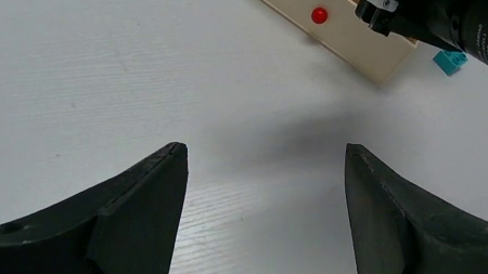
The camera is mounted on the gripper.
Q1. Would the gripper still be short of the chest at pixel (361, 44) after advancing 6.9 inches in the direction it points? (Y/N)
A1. Y

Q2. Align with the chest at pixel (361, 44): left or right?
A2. Right

